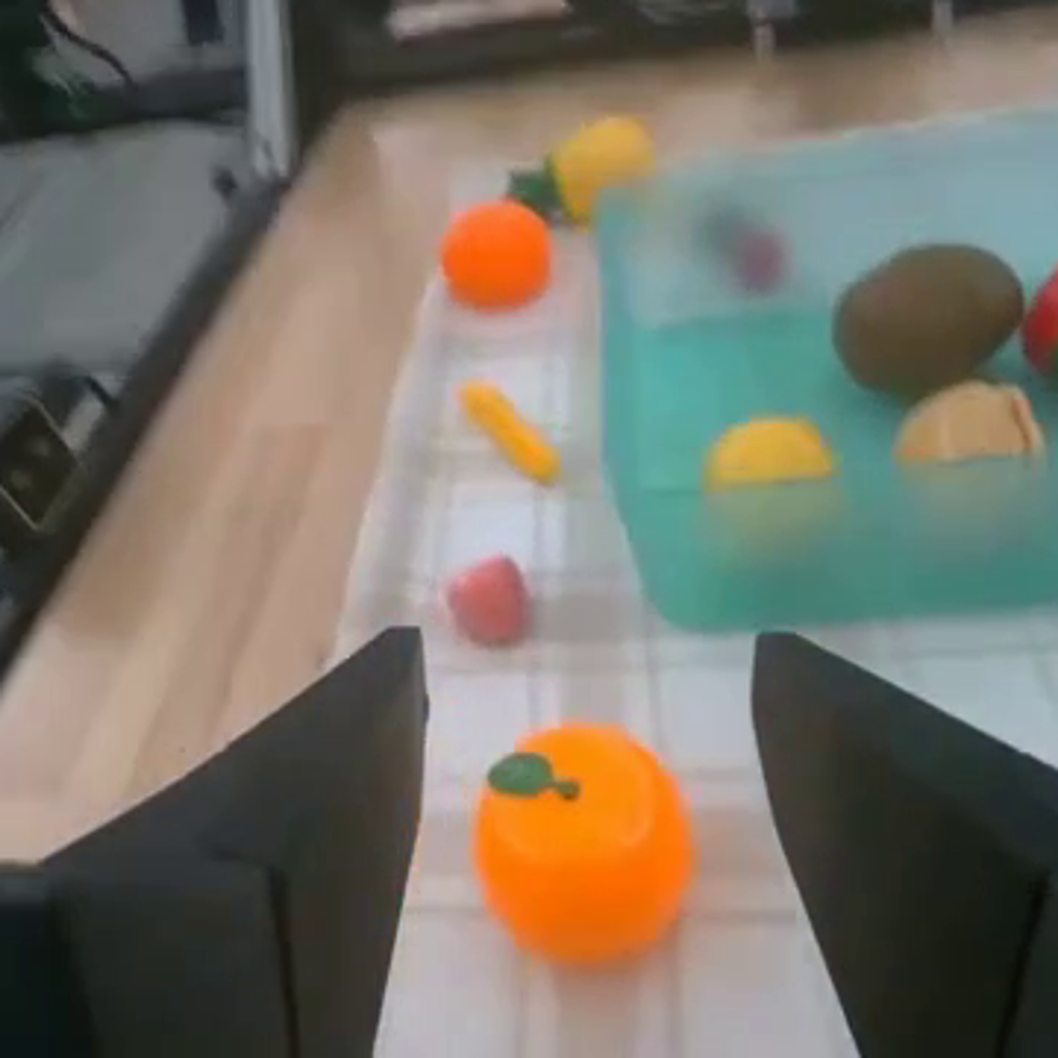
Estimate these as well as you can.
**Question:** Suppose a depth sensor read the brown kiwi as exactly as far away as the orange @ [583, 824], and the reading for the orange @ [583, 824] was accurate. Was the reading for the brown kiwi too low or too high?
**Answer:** Too low

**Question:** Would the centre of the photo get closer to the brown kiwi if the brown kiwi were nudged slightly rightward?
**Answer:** No

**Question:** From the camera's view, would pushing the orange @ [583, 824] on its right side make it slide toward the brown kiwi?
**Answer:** No

